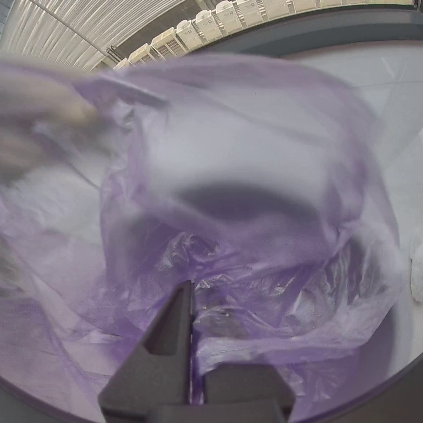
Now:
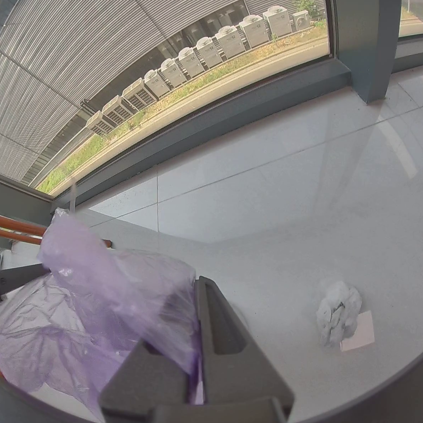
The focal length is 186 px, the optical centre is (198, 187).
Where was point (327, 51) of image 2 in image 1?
[409, 2]
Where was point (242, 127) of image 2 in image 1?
[319, 48]
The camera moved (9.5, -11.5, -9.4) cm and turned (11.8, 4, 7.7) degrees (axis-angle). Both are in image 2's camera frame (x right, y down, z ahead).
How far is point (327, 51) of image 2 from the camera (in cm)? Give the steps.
Match in image 1: (409, 2)
Lens distortion: too large to triangulate
Depth by eye ~ 36.6 cm
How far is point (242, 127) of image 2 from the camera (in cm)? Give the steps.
Match in image 1: (319, 48)
Lens distortion: too large to triangulate
Depth by eye ~ 49.2 cm
